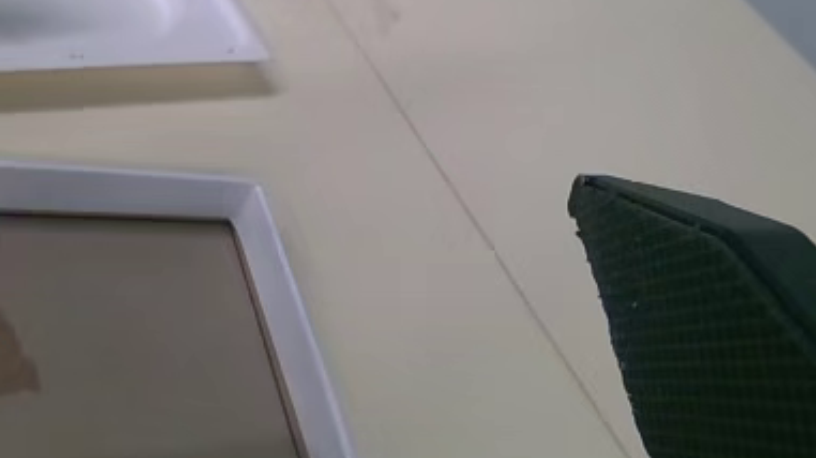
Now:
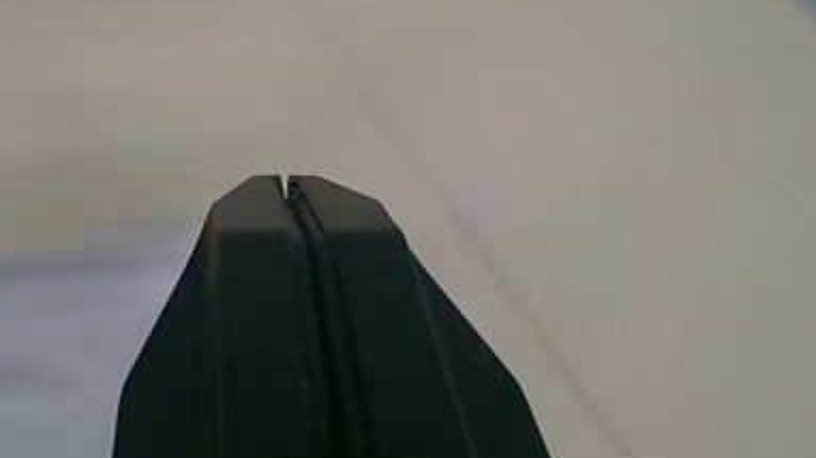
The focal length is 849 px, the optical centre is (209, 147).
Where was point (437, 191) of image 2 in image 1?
[462, 214]
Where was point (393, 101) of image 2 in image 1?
[429, 138]
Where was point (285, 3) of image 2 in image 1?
[341, 52]
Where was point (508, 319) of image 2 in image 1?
[516, 324]
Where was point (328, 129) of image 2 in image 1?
[369, 155]
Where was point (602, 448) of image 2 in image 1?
[593, 438]
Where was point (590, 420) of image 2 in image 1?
[583, 414]
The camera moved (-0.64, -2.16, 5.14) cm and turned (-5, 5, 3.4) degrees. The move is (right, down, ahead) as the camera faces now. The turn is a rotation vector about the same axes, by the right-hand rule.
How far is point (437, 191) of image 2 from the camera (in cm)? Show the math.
Same point in image 1: (462, 214)
Lens distortion: small
Corrected for the turn = (462, 214) rotated by (5, -5, -3.4) degrees = (384, 127)
Shift in y = 127 − 191 = -64 px
Pixels from centre = 127 − 147 = -20 px
Depth = (focal length × move down − pixels from centre × move ahead) / shift = (849 × (-2.16) − (-20) × 5.14) / (-64) = (-1833.84 − (-102.8)) / (-64) = -1731.04 / (-64) = 27.0 cm
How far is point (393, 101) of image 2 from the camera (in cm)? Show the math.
Same point in image 1: (429, 138)
Lens distortion: small
Corrected for the turn = (429, 138) rotated by (5, -5, -3.4) degrees = (349, 54)
Shift in y = 54 − 101 = -47 px
Pixels from centre = 54 − 147 = -93 px
Depth = (focal length × move down − pixels from centre × move ahead) / shift = (849 × (-2.16) − (-93) × 5.14) / (-47) = (-1833.84 − (-478.02)) / (-47) = -1355.82 / (-47) = 28.8 cm
